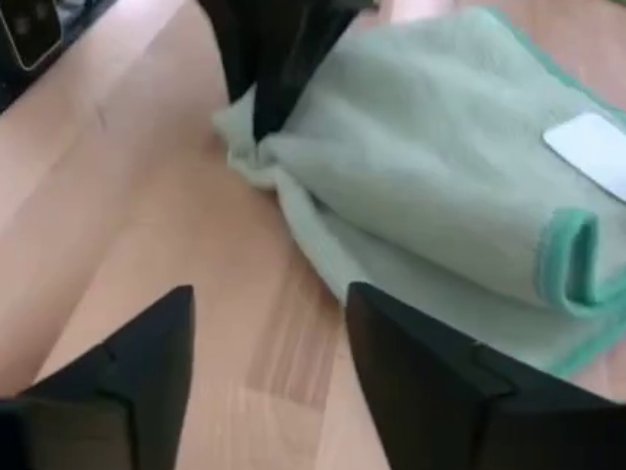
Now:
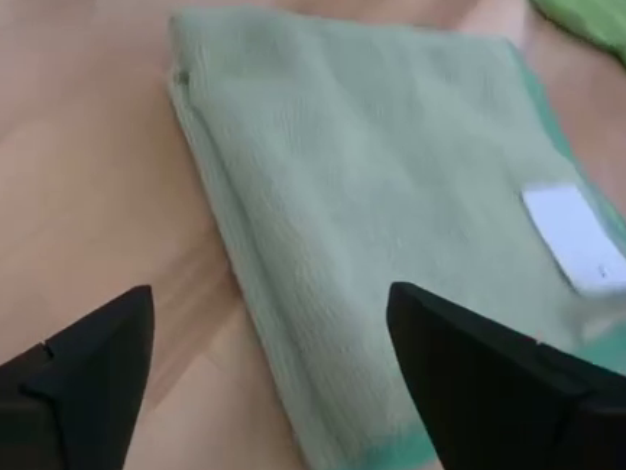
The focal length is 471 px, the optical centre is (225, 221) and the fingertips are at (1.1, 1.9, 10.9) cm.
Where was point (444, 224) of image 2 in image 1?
[483, 188]
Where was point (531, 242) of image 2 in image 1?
[565, 175]
